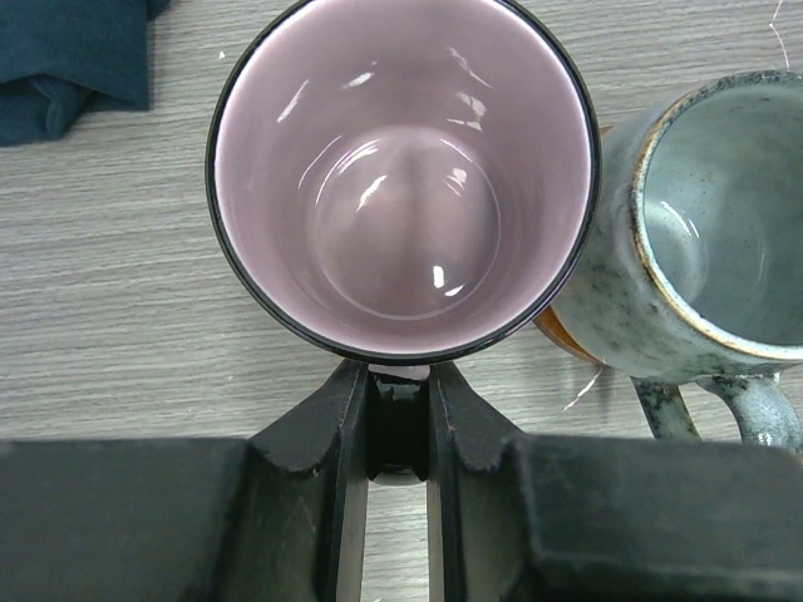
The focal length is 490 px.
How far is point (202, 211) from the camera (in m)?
0.226
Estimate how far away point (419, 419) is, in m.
0.123
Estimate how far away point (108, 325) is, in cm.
22.1
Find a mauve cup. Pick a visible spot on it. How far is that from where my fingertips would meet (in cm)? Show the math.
Where the fingertips would meet: pixel (394, 359), depth ≈ 14.9 cm
Mauve cup: pixel (403, 153), depth ≈ 14.7 cm
Ahead = object depth - fingertip depth = 14.7 - 14.9 = -0.2 cm
Right of the fingertips ≈ 0.3 cm
Down from the fingertips ≈ -6.2 cm
Total distance = sqrt(ahead^2 + right^2 + down^2) = sqrt((-0.2)^2 + 0.3^2 + (-6.2)^2) = 6.2 cm
